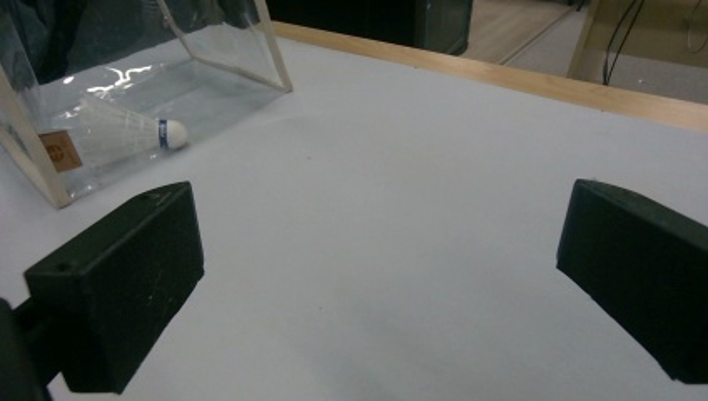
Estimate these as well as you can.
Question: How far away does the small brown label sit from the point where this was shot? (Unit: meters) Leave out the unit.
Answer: 0.278

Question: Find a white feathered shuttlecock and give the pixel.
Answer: (126, 136)

